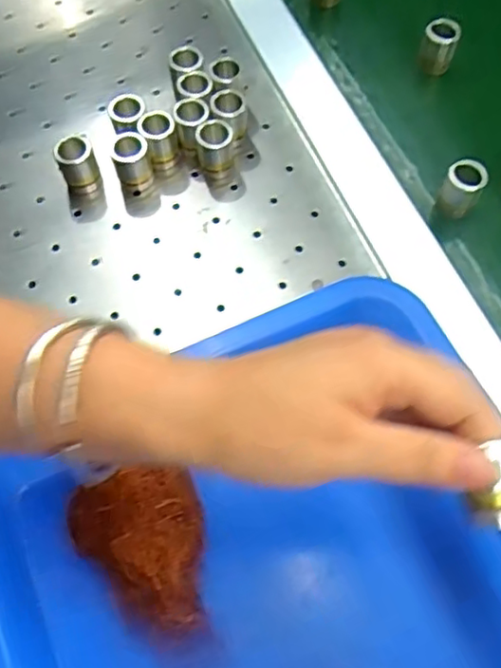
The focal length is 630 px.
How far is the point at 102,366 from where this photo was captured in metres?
0.227

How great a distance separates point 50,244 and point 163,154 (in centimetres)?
8.9

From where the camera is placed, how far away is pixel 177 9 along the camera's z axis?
460mm

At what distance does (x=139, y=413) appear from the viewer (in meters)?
0.221

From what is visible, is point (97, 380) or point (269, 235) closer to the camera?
point (97, 380)

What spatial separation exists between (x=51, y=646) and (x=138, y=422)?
163 mm

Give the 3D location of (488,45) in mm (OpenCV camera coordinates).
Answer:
(193, -234, 506)

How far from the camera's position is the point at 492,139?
463 millimetres

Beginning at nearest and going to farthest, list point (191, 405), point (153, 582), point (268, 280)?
point (191, 405) → point (153, 582) → point (268, 280)

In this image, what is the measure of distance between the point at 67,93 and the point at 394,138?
0.227 metres

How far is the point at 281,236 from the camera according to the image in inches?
15.18

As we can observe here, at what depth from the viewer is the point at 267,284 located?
37.5 cm

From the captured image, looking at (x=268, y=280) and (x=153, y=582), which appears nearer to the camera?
(x=153, y=582)

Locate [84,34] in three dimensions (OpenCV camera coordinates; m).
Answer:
(-0.119, -0.215, 0.452)

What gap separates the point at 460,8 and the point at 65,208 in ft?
1.234

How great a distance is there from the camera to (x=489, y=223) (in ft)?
1.336

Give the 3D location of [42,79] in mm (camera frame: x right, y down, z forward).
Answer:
(-145, -177, 437)

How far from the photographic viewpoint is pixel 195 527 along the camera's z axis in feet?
0.981

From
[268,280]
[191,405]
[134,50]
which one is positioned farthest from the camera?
[134,50]

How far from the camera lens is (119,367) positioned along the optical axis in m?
0.229

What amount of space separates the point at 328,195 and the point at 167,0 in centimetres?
20.4

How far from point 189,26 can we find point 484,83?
23.2 centimetres

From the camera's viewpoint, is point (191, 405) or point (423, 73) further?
point (423, 73)
